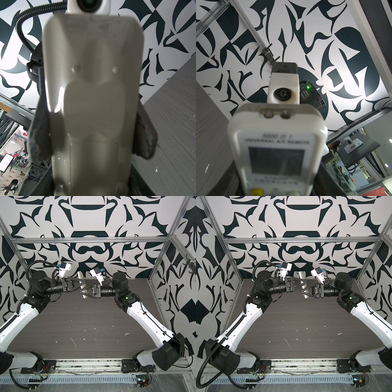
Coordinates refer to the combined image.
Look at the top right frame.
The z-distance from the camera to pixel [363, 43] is 68 cm.
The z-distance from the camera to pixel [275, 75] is 11 cm.
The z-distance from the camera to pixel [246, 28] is 58 cm.
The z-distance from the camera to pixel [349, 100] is 77 cm.
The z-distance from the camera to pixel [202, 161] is 41 cm.
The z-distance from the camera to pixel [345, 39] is 66 cm.
